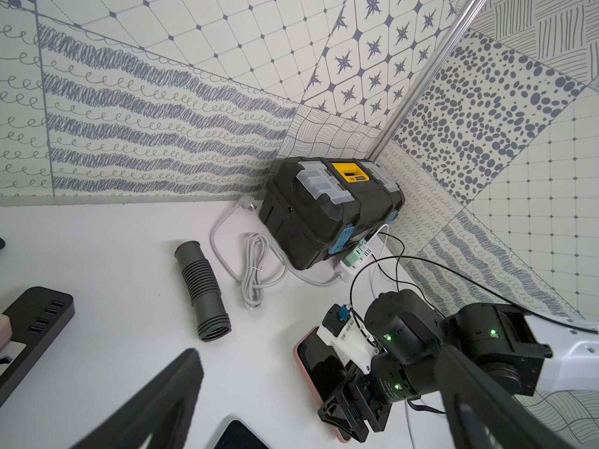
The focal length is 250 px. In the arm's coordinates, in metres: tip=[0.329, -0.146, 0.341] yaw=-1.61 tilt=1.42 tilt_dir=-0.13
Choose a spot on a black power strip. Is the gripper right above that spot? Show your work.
Black power strip: at (24, 330)
Where the gripper would land: below the image
Error right in the image ~ -0.217 m
Error up in the image ~ 0.112 m
Image right, in the arm's axes = (cos(yaw), sin(yaw)) = (cos(-1.61), sin(-1.61)) = (-0.039, -0.999)
Image up, in the arm's axes = (-sin(yaw), cos(yaw)) = (0.999, -0.039)
Move = error right * image right + error up * image up = -0.217 * (-0.039, -0.999) + 0.112 * (0.999, -0.039) = (0.120, 0.212) m
Target = tip + move = (0.329, -0.146) + (0.120, 0.212) = (0.449, 0.066) m
Length of the move = sqrt(0.120**2 + 0.212**2) = 0.244 m
Lined up (within 0.02 m)? 0.244 >= 0.02, so no
